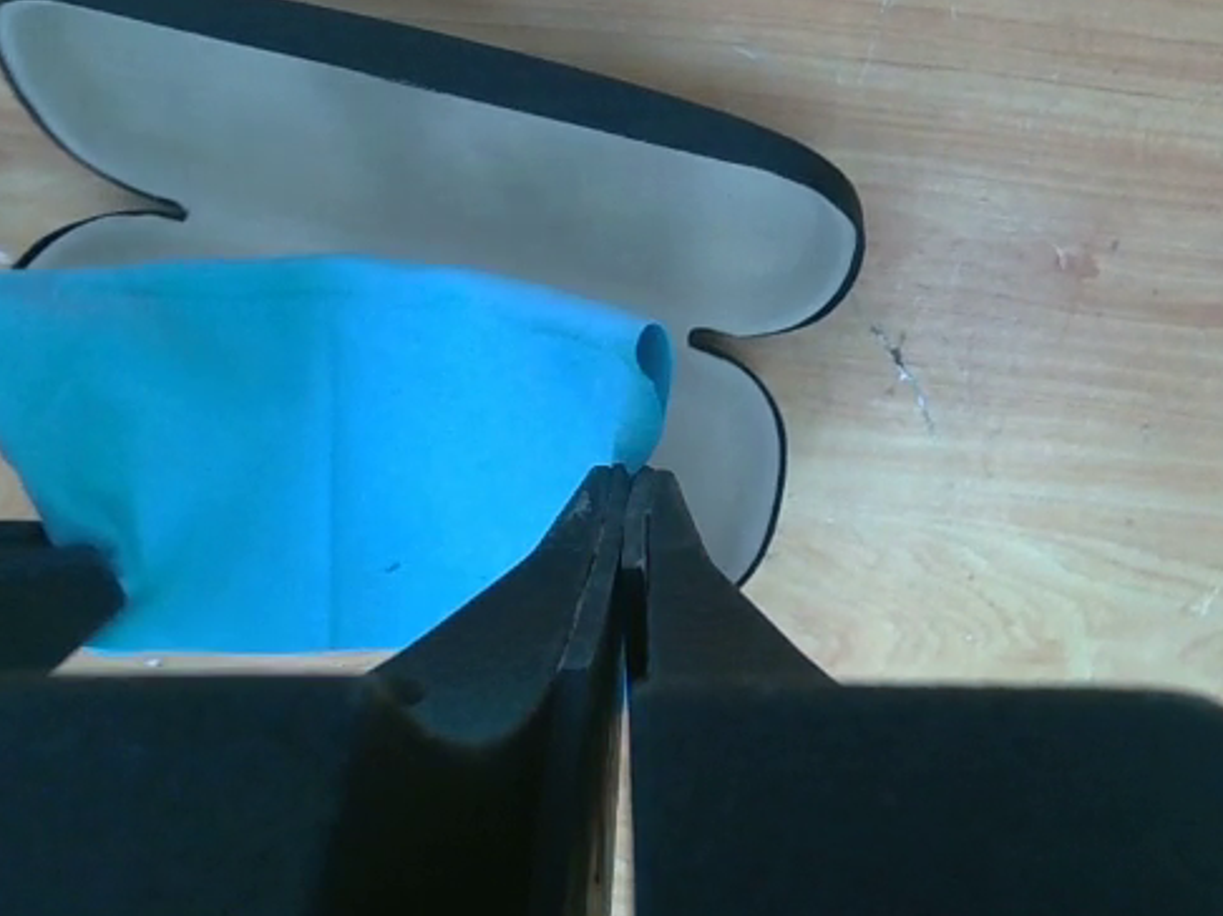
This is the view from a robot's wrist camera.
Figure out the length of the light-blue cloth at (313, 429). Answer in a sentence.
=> At its longest, the light-blue cloth at (313, 429) measures roughly 97 mm.
